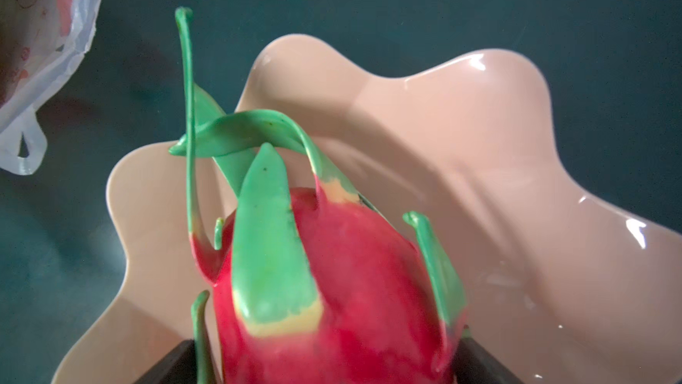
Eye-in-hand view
the peach plate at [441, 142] lateral position vs fingertips:
Right 0.061m
remaining stroke from the jaw tips to the peach plate:
0.077m
the peach plate offset above or below gripper aim (wrist camera):
Up 0.057m
